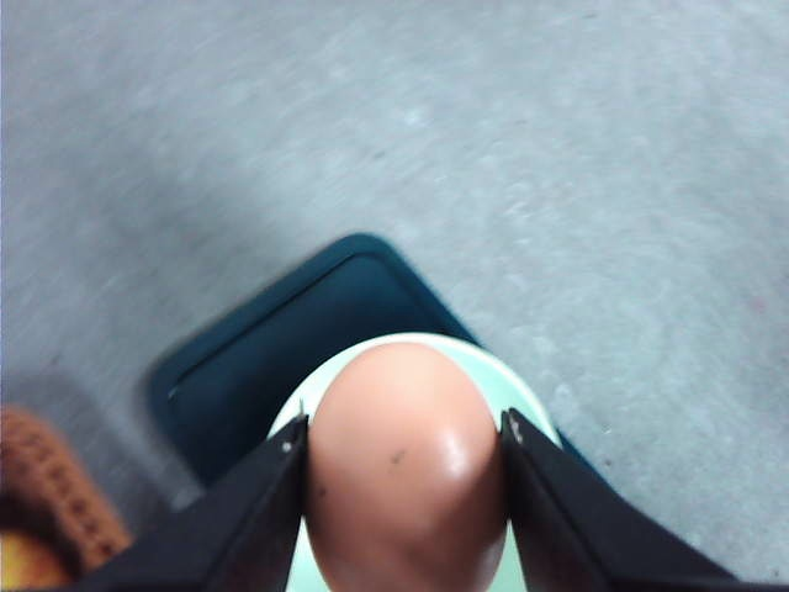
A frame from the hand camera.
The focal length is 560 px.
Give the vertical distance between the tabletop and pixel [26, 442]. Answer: 6.6 centimeters
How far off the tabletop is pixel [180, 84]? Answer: 0.0 centimeters
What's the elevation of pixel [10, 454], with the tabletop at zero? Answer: 6.4 centimeters
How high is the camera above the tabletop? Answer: 32.0 centimeters
